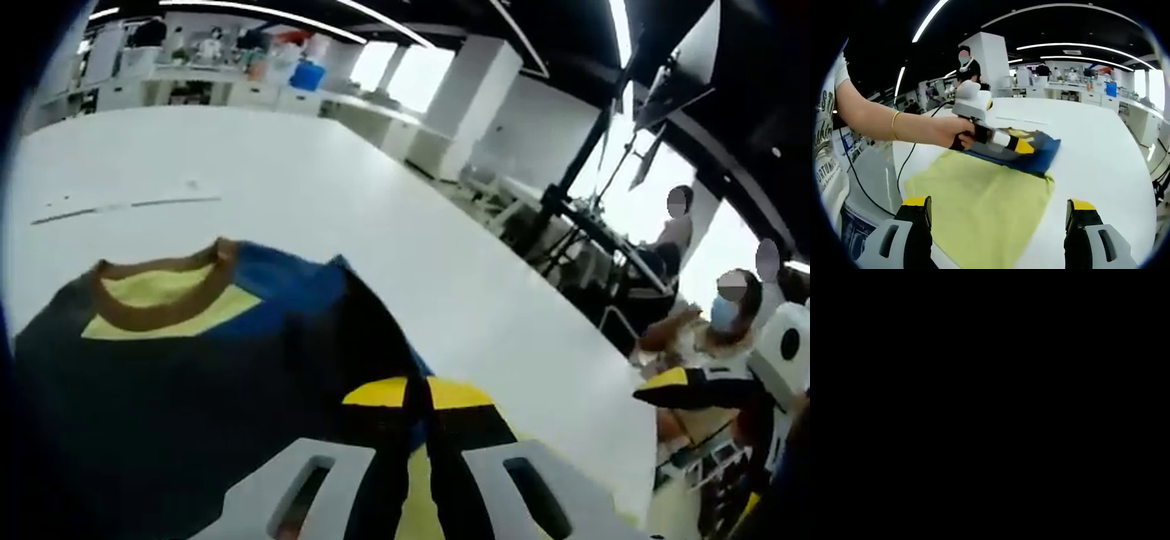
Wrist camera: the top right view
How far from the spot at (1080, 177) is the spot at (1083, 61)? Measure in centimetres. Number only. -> 682
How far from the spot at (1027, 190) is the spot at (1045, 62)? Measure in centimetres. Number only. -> 699
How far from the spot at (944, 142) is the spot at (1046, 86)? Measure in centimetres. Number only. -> 255
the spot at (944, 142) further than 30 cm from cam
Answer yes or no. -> No
